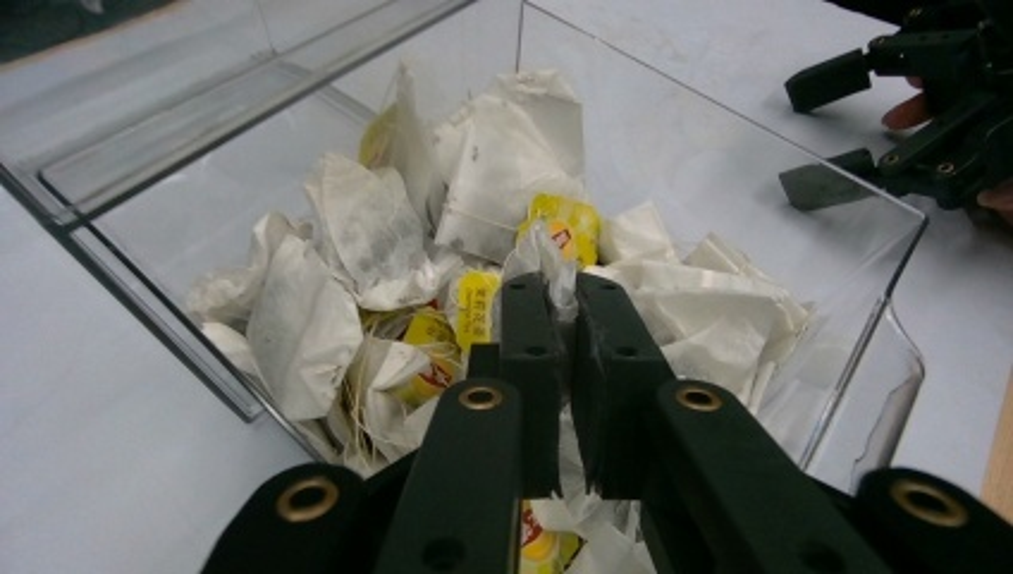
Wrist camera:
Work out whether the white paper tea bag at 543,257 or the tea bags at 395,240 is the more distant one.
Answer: Looks like the tea bags.
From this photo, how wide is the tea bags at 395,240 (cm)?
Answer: Approximately 3 cm.
